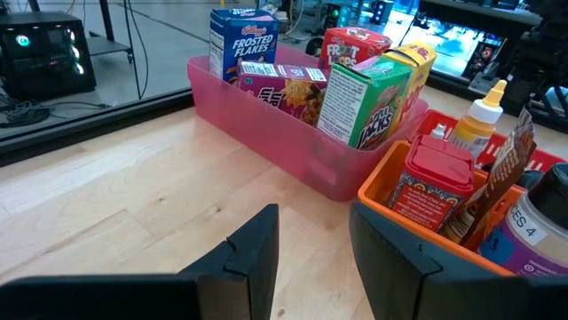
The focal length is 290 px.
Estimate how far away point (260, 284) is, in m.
0.070
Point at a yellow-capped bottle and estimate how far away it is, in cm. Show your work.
Location: (474, 129)
Edges: (470, 107), (495, 123)
Apparent span = sqrt((495 - 470)**2 + (123 - 107)**2) = 30 px
Actual span ~ 3.0 cm
Depth = focal length * actual span / apparent span = 290 * 3.0 / 30 = 29.0 cm
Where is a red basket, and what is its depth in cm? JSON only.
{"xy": [543, 160], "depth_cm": 31.2}
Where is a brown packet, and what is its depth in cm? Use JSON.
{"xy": [516, 152], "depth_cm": 18.1}
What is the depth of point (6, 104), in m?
1.717
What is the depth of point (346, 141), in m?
0.244
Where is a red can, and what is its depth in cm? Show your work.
Location: (435, 187)
Edges: (403, 171), (468, 198)
Apparent span = sqrt((468 - 403)**2 + (198 - 171)**2) = 70 px
Actual span ~ 4.6 cm
Depth = focal length * actual span / apparent span = 290 * 4.6 / 70 = 19.1 cm
